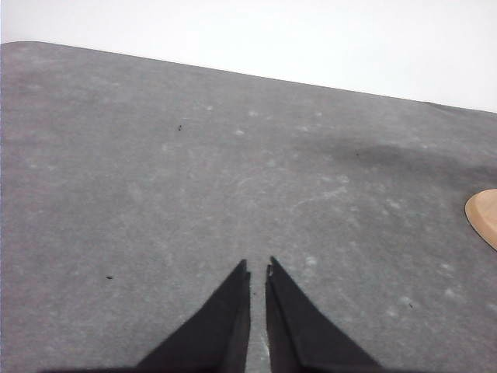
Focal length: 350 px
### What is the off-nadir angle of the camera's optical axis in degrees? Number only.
57

